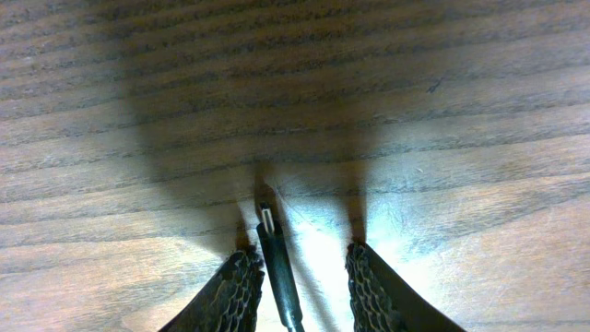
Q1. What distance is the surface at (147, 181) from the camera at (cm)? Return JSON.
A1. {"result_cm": 7.9}

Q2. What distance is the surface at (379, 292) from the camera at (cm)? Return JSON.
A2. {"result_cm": 7.0}

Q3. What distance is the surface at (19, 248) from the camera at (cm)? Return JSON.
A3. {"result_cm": 9.2}

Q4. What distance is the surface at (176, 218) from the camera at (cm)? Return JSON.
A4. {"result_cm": 8.6}

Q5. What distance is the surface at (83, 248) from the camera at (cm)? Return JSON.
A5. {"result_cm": 9.3}

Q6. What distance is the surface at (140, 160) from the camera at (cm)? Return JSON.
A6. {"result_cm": 7.6}

